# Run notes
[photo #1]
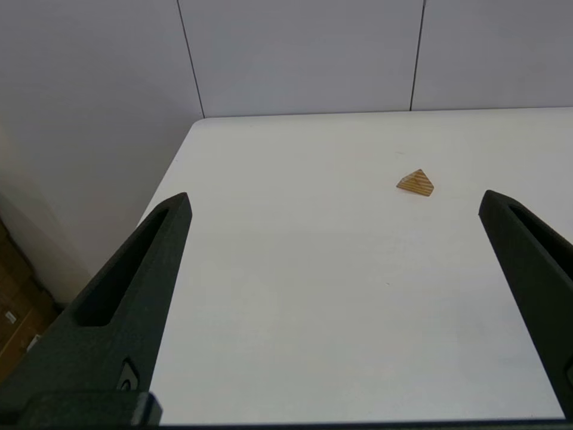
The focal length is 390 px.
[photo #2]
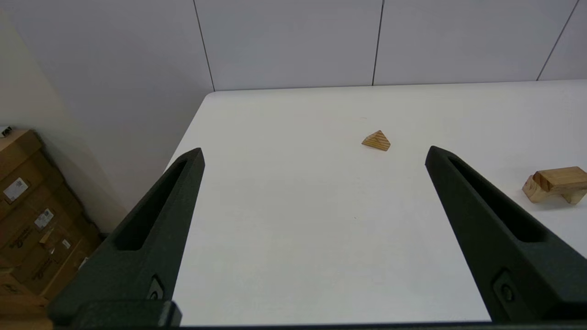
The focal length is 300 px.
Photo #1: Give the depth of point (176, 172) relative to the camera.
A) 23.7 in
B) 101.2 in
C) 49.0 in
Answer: A) 23.7 in
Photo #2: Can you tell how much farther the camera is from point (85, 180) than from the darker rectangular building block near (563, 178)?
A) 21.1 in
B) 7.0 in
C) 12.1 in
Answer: A) 21.1 in
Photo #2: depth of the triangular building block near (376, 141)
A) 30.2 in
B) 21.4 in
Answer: B) 21.4 in
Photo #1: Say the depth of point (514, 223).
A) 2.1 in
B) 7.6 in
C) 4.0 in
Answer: C) 4.0 in
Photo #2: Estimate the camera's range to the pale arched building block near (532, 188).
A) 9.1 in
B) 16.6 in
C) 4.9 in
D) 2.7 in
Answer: B) 16.6 in
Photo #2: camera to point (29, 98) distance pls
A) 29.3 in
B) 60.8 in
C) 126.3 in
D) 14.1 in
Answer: A) 29.3 in
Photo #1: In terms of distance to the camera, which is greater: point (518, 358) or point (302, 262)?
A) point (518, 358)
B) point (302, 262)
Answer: B) point (302, 262)
